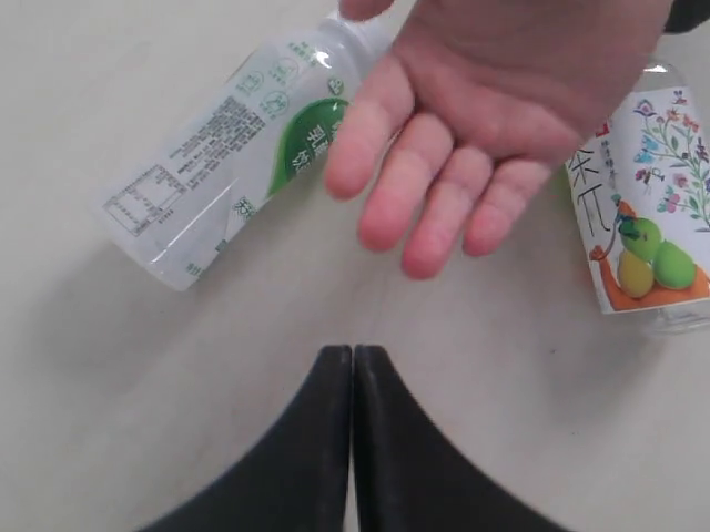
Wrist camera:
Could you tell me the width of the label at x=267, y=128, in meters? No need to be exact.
0.05 m wide.
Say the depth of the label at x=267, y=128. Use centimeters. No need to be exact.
It's 27 cm away.
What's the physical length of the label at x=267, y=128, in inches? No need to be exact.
around 5 in
